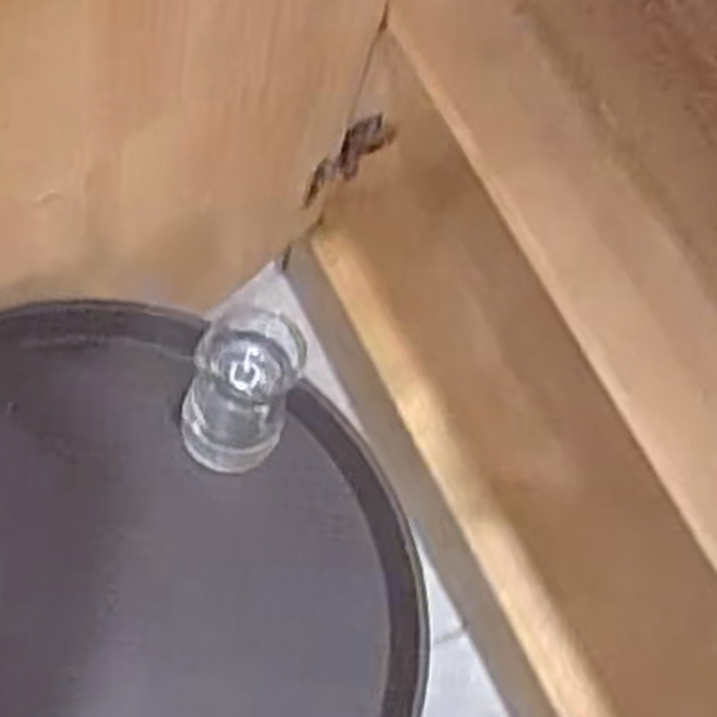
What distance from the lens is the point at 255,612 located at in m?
0.564

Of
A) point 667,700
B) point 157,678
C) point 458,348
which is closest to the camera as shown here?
point 157,678

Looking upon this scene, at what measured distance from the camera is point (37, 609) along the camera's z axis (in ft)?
1.766

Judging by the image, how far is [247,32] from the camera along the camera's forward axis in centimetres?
64.5

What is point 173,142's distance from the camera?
2.214ft

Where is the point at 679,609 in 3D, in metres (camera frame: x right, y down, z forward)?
(0.265, 0.210, 0.927)

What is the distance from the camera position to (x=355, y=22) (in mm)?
755

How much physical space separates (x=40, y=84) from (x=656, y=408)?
41.3 centimetres

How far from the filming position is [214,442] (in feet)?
1.914

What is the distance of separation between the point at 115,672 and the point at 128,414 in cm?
13.8

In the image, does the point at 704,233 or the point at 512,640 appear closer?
the point at 704,233

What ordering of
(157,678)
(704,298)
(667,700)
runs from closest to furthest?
(157,678) < (704,298) < (667,700)

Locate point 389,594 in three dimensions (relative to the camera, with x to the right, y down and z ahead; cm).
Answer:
(1.6, 12.6, 57.6)

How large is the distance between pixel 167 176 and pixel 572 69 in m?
0.298

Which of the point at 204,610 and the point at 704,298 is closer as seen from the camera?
the point at 204,610

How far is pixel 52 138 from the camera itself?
0.548 meters

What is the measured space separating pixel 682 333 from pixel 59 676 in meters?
0.439

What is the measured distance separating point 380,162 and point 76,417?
0.503m

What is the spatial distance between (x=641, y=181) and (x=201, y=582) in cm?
41.4

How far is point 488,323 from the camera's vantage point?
1039 mm

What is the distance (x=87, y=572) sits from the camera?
1.810 ft

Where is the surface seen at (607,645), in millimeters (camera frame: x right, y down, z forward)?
(206, 241, 920)

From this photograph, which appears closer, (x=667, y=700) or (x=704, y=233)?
(x=704, y=233)
